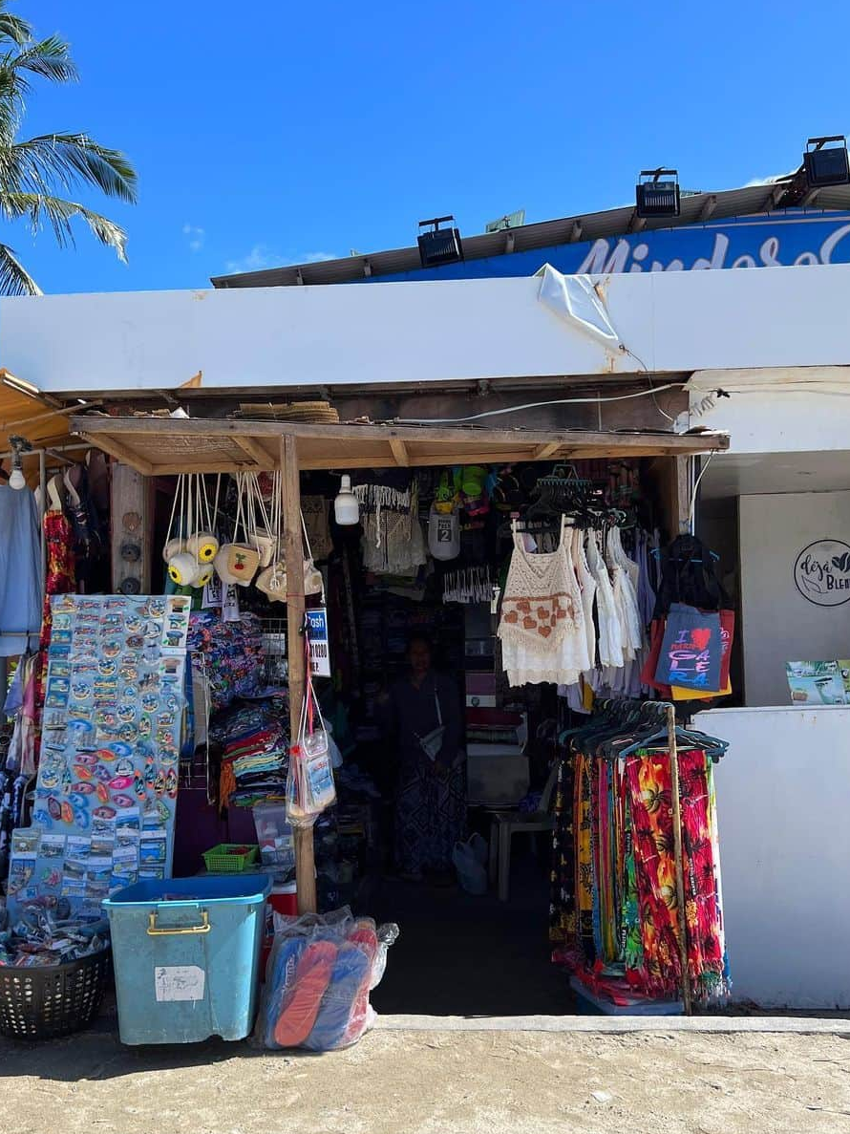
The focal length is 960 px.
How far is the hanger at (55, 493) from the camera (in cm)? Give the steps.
Opposite edges: (53, 475), (57, 512)
Real size ≈ 22.8 cm
Apparent size = √((57 − 53)² + (512 − 475)²) = 37 px
Depth = focal length × real size / apparent size = 960 × 22.8 / 37 = 591.6 cm
